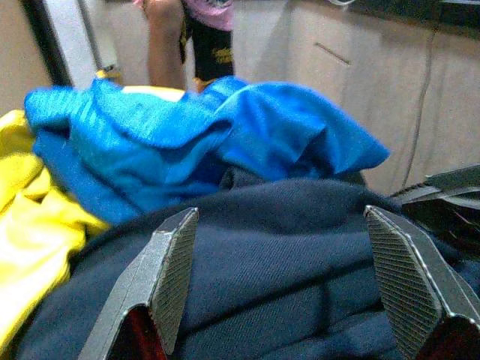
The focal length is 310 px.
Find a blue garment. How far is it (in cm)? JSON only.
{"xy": [160, 153], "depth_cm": 18.5}
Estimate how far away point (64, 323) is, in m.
0.142
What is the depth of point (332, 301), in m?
0.150
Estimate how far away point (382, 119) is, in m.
0.992
